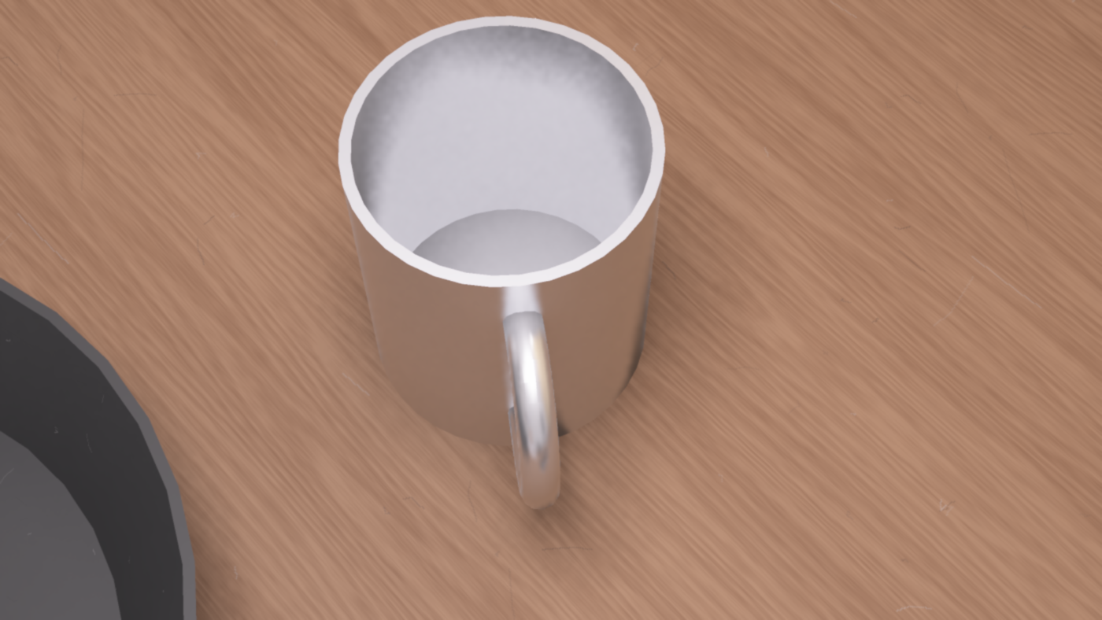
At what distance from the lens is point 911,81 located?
50.7 centimetres

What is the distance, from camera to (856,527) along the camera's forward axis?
17.08 inches

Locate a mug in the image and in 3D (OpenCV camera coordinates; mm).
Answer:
(505, 197), at (-14, -34, 473)

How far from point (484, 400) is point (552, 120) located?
0.080 meters

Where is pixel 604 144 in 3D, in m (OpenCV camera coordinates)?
(0.015, -0.045, 0.429)

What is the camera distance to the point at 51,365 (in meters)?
0.418

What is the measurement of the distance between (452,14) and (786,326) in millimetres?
156

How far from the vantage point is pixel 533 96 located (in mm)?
427

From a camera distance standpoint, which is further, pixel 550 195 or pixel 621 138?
pixel 550 195

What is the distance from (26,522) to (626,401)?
0.170m

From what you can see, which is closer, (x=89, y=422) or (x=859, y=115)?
(x=89, y=422)

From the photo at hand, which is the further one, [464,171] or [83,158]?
[83,158]

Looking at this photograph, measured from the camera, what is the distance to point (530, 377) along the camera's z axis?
0.367 m

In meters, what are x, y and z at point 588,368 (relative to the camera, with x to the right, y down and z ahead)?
(0.010, 0.016, 0.417)

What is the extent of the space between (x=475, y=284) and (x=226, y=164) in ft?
0.517

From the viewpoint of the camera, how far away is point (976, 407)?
0.451 metres

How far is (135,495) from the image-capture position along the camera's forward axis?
15.90 inches

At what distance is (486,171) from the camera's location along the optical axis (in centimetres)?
45.9
